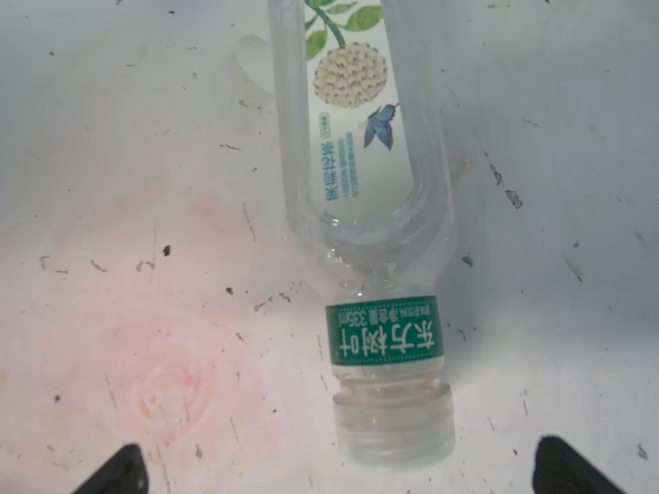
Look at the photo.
> Gripper needs to face the floral-label bottle located at (364, 110). What's the shift across and up/down?
(A) right 1.1 centimetres / up 5.9 centimetres (B) right 1.1 centimetres / down 5.9 centimetres
A
> How far is the floral-label bottle located at (364, 110) beyond where the jaws currently end, along the gripper axis?
(A) 7.4 centimetres (B) 4.5 centimetres (C) 12.1 centimetres
A
